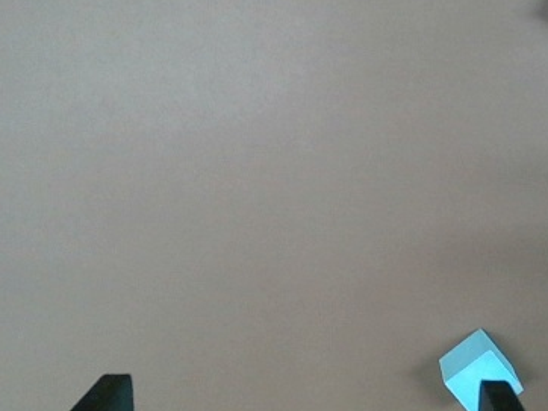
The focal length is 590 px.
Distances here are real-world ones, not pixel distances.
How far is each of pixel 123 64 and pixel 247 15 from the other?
0.488 ft

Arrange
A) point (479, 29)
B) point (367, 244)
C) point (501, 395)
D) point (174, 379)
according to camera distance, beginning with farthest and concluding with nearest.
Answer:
point (174, 379) → point (367, 244) → point (479, 29) → point (501, 395)

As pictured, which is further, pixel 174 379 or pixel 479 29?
pixel 174 379

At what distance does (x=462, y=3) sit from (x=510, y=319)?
35.3cm

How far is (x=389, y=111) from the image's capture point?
24.69 inches

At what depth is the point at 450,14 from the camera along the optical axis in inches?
23.58

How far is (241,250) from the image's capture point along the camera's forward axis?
2.238ft

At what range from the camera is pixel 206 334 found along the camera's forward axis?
0.707 meters

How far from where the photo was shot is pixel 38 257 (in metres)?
0.724

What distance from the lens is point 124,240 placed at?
2.306 ft

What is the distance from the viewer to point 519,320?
25.31 inches

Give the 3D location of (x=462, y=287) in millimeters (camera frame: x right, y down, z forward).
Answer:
(213, 93, 647)

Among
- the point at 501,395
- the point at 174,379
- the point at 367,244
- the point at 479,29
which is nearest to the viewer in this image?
the point at 501,395

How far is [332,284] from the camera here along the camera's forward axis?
67.2cm

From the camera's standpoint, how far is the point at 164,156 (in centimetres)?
67.8

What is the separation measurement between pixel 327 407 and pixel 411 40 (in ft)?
1.417

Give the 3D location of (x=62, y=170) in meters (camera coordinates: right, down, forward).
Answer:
(-0.239, -0.040, 0.700)

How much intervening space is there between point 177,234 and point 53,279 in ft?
0.530

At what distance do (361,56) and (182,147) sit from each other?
223 millimetres

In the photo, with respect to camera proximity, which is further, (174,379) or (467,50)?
(174,379)

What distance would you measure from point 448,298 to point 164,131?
1.219ft

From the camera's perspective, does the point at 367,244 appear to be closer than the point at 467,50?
No

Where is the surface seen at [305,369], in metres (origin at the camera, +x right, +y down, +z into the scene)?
(0.038, 0.192, 0.695)
